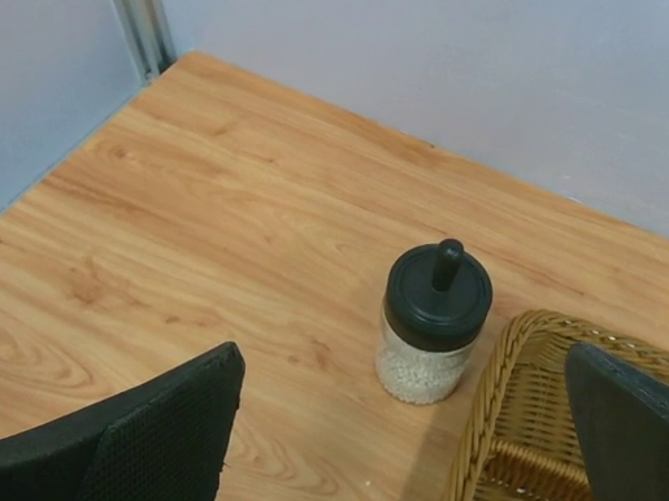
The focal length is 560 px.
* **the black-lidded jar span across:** 5.7 cm
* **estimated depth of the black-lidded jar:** 31.7 cm
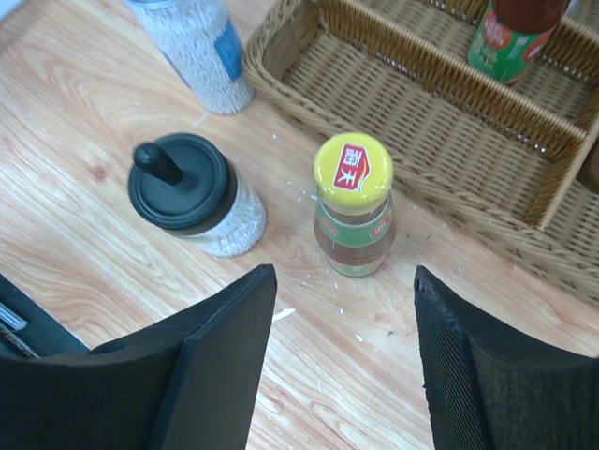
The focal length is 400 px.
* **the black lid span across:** 6.4 cm
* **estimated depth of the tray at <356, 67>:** 37.5 cm
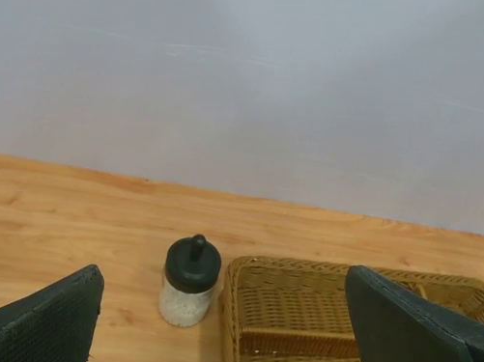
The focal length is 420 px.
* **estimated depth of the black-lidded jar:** 45.5 cm
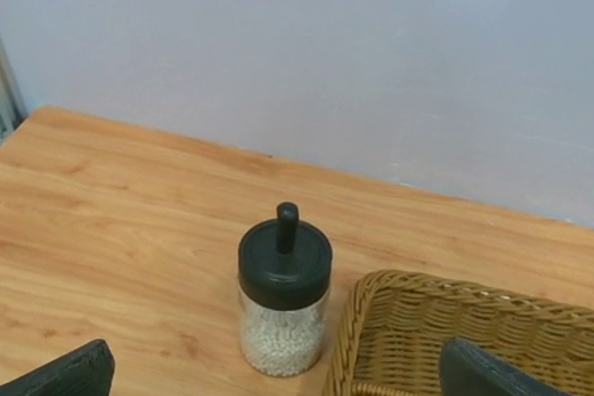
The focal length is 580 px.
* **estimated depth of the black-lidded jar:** 36.4 cm
